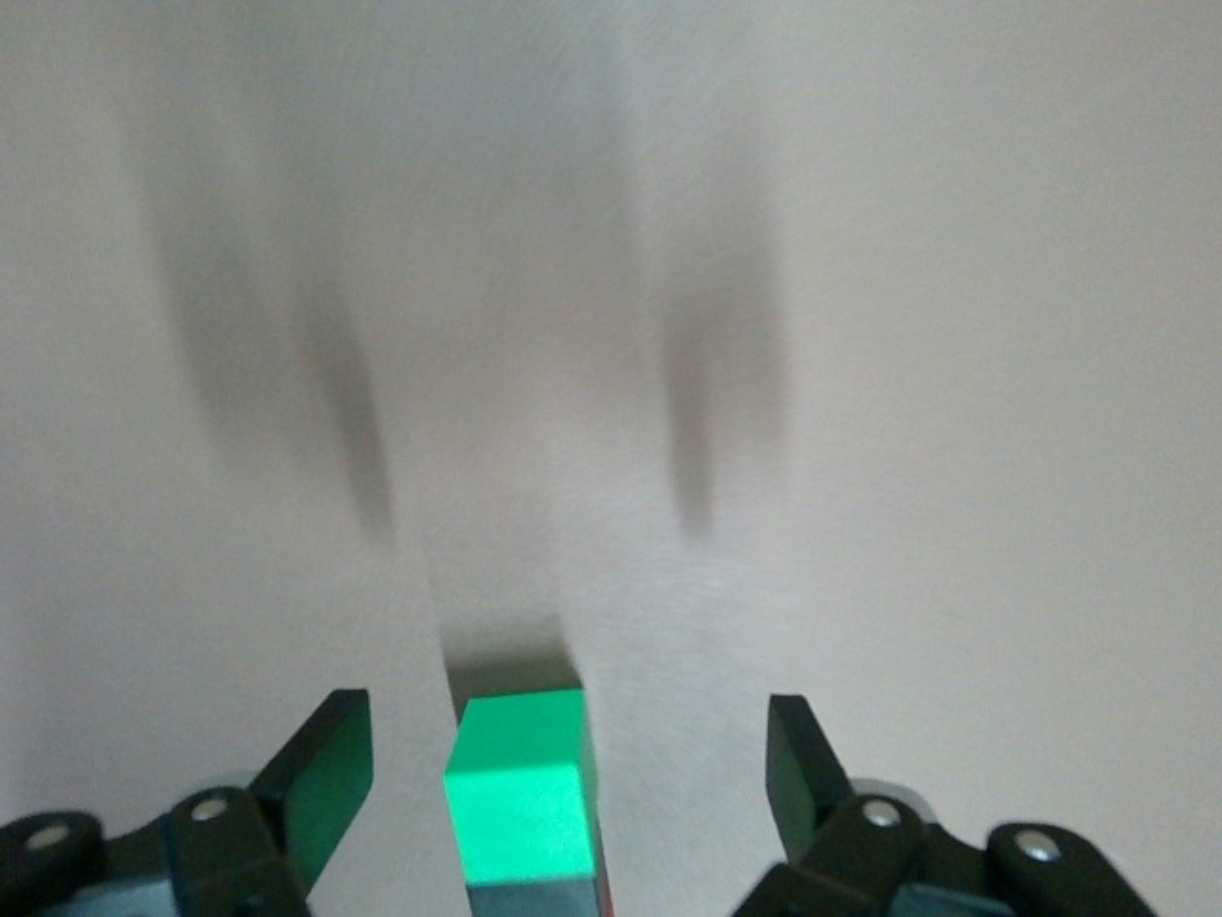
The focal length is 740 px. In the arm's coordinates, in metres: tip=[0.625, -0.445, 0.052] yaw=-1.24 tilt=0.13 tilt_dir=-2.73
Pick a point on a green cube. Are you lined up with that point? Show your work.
Green cube: pixel (516, 789)
Where the gripper would land: (579, 639)
Gap right in the image ≈ -0.015 m
Gap up in the image ≈ -0.021 m
Image right, in the arm's axes = (cos(yaw), sin(yaw)) = (cos(-1.24), sin(-1.24)) = (0.325, -0.946)
Image up, in the arm's axes = (-sin(yaw), cos(yaw)) = (0.946, 0.325)
Move = gap right × image right + gap up × image up = -0.015 × (0.325, -0.946) + (-0.021) × (0.946, 0.325) = (-0.025, 0.007) m
Target = tip + move = (0.625, -0.445) + (-0.025, 0.007) = (0.600, -0.438) m
Length of the move = √((-0.025)² + 0.007²) = 0.026 m
Lined up (within 0.02 m)? 0.026 ≥ 0.02, so no
